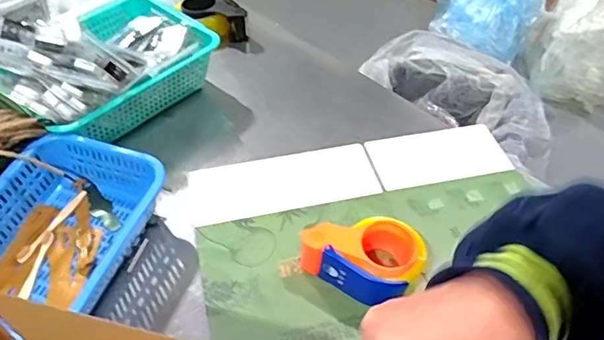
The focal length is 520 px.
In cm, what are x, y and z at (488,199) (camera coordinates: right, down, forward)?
(29.4, 4.8, 83.5)

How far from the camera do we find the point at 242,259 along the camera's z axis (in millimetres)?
761

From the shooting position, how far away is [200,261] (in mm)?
758

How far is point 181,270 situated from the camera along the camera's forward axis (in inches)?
29.57

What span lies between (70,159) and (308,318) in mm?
443

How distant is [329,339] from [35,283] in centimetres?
41.7

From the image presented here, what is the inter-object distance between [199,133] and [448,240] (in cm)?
46.7

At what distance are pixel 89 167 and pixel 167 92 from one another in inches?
8.72

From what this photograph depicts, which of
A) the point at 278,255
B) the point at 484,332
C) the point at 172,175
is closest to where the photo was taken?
the point at 484,332

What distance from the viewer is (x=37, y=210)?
792mm

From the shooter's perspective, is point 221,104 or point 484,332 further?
point 221,104

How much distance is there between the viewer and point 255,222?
2.643ft

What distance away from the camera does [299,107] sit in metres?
0.99

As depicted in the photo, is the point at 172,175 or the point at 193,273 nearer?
the point at 193,273

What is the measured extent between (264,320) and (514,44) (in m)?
1.80

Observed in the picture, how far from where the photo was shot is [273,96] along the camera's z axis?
1005mm

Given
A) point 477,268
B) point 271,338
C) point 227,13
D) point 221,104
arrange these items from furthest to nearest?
point 227,13
point 221,104
point 271,338
point 477,268

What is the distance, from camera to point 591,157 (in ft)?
6.27

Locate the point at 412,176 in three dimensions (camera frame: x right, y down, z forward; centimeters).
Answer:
(18.3, 1.1, 87.5)

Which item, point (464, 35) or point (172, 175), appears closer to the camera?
point (172, 175)

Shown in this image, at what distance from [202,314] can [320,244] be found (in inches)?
7.31

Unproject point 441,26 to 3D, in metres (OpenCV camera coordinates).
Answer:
(0.587, -0.604, 2.252)

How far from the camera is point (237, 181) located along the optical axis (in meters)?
0.86
